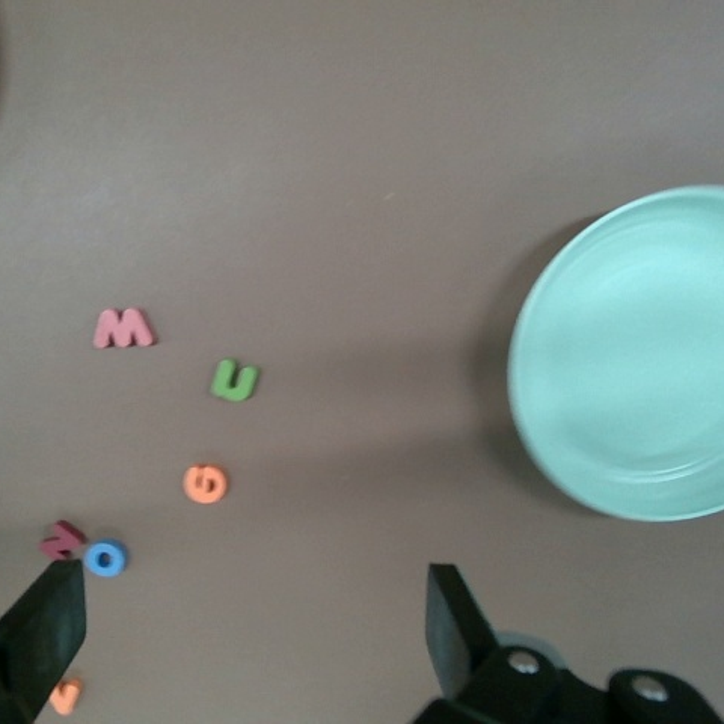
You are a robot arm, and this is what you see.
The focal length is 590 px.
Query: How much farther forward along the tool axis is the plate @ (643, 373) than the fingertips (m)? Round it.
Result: 0.20 meters forward.
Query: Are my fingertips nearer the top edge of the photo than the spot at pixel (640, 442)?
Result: No.
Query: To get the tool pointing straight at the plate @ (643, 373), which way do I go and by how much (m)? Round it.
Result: About 0.23 meters to the right and 0.03 meters up.
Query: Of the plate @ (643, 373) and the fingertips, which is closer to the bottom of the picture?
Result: The fingertips are nearer the bottom of the picture than the plate @ (643, 373).
